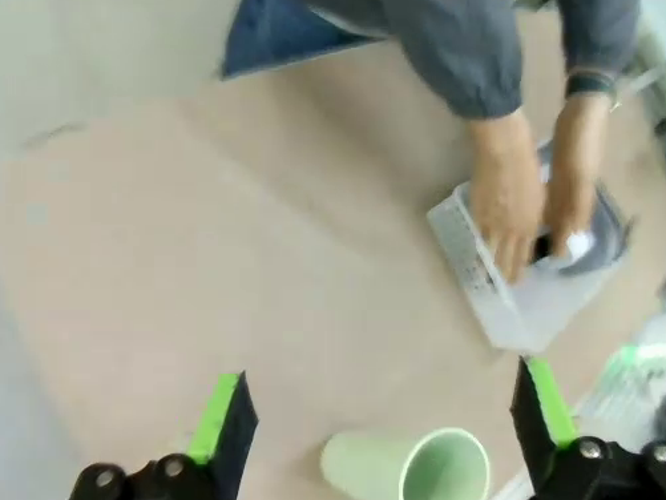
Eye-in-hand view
The spot at pixel (x=416, y=253) has a depth from the camera of 56.3 cm.
From the look of it, the spot at pixel (x=317, y=160) is 53.6 cm from the camera.
Comparing the spot at pixel (x=97, y=218) with the spot at pixel (x=364, y=263), the object at greater depth is the spot at pixel (x=364, y=263).
